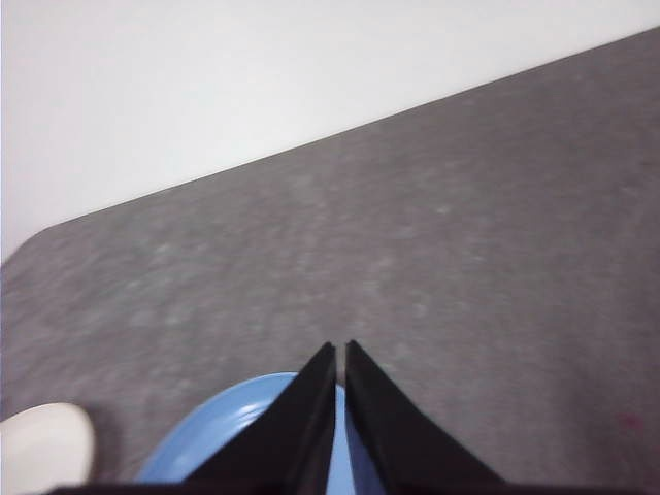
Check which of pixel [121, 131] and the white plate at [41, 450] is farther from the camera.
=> Pixel [121, 131].
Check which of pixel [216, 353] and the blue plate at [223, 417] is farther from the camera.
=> Pixel [216, 353].
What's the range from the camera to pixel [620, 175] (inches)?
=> Roughly 16.8 inches.
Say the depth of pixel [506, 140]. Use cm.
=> Roughly 54.4 centimetres.
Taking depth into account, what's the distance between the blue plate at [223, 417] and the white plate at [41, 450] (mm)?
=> Roughly 206 millimetres.
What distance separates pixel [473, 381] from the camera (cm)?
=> Roughly 33.0 centimetres.
